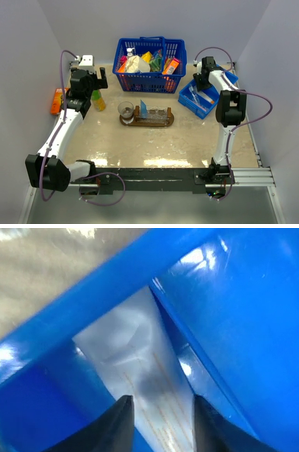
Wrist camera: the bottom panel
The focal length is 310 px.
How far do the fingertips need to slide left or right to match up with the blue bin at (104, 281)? left by 1.4 centimetres
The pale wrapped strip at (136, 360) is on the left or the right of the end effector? left
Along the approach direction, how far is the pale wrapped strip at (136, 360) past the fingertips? about 1.4 centimetres
